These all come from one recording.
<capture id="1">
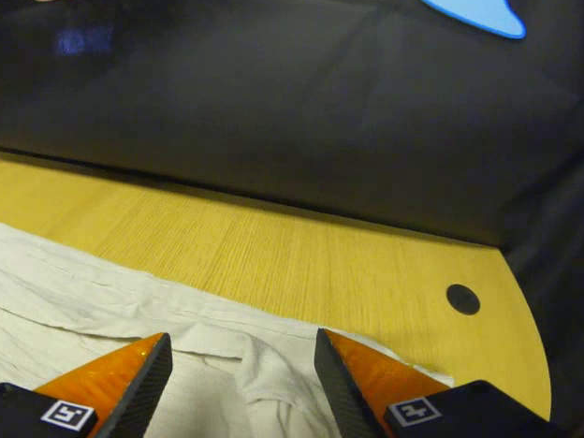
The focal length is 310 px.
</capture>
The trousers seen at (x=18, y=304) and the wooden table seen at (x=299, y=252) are 0.294 metres apart.
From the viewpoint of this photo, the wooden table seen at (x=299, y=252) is 0.330 metres away.
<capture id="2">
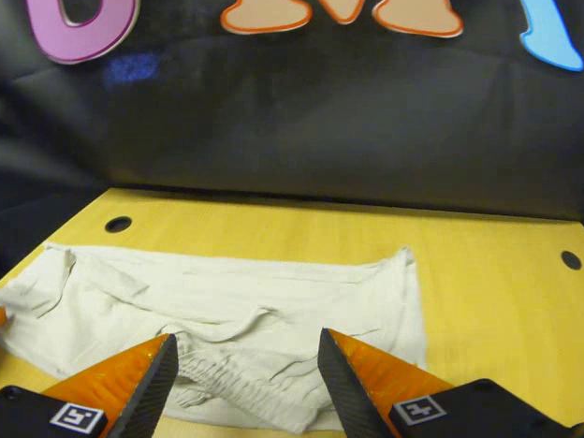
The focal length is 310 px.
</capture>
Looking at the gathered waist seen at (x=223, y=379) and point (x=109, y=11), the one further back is point (x=109, y=11).
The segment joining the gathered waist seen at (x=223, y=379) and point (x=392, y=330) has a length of 0.166 metres.
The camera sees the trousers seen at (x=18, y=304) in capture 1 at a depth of 0.166 metres.
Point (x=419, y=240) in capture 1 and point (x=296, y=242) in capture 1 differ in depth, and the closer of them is point (x=296, y=242) in capture 1.
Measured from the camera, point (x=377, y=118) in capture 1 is 0.305 metres away.
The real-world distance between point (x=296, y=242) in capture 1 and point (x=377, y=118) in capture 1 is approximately 0.184 metres.
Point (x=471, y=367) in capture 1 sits 0.229 metres from the camera.
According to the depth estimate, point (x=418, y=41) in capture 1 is 0.244 metres from the camera.
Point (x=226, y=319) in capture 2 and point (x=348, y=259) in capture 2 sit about 0.221 metres from each other.
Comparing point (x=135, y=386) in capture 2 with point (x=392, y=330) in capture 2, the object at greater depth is point (x=392, y=330) in capture 2.
